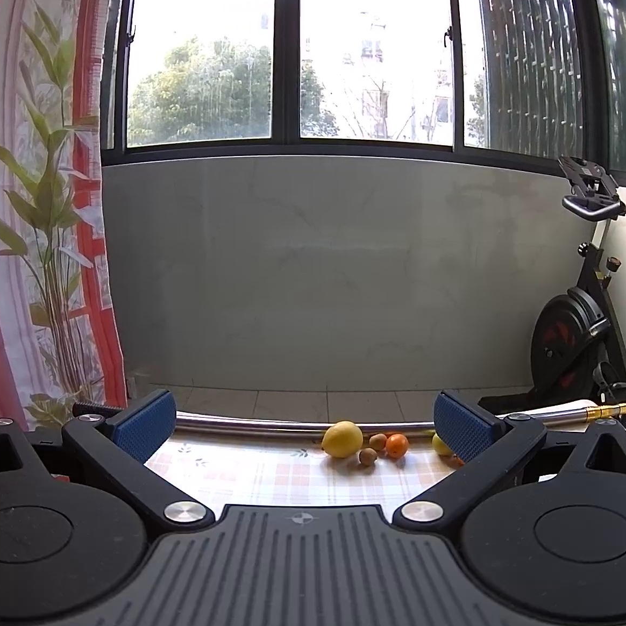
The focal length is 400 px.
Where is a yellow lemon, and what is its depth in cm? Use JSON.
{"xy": [342, 441], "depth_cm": 57.7}
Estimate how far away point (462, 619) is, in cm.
3.6
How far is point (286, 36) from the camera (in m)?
1.427
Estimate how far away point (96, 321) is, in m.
0.950
